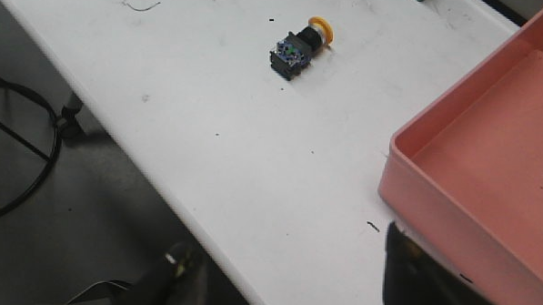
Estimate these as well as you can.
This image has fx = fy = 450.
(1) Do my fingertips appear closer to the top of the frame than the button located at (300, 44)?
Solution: No.
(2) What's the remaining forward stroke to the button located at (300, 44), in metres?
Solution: Around 0.432 metres.
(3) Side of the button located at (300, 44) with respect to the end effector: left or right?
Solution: Right.
